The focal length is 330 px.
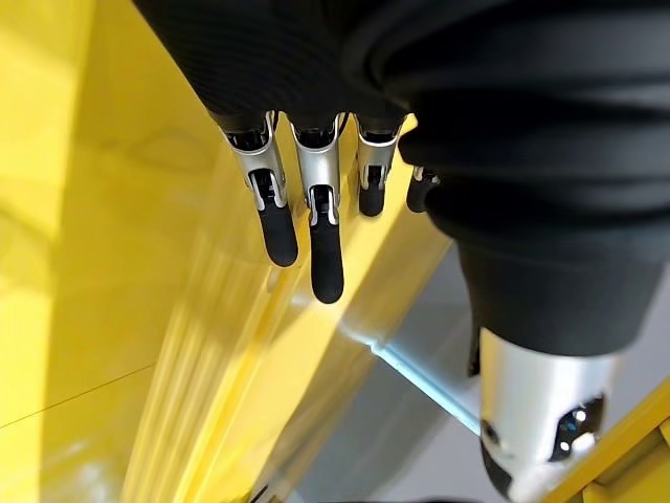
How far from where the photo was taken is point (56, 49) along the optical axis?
29.6 centimetres

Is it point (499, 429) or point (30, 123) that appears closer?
point (499, 429)

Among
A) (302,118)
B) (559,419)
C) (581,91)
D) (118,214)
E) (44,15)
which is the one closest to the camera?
(581,91)

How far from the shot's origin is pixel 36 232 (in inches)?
13.68

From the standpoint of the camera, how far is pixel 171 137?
42.7 cm

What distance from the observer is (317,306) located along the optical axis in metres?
0.202

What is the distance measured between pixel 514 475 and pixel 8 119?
0.441m

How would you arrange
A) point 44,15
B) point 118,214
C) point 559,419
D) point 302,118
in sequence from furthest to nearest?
point 118,214
point 44,15
point 302,118
point 559,419

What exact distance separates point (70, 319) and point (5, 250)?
121 millimetres

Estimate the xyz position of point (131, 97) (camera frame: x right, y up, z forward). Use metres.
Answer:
(-0.236, 0.193, 0.367)

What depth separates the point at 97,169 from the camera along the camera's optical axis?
14.65 inches

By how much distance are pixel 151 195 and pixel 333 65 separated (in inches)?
17.96

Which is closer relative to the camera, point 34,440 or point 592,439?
point 592,439

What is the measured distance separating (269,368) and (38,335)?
383 mm

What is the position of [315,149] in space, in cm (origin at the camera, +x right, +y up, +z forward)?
(-1.0, 4.4, 11.9)

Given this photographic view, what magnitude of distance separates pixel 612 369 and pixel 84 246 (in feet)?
1.625

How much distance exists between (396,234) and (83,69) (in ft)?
1.139

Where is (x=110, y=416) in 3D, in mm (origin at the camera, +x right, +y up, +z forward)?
(-391, -247, 555)

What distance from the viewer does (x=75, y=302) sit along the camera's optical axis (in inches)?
16.46

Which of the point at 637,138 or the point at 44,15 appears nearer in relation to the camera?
the point at 637,138

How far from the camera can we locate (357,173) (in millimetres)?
154

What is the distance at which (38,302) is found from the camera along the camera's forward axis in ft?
1.244

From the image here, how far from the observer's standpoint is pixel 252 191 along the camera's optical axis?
0.120m
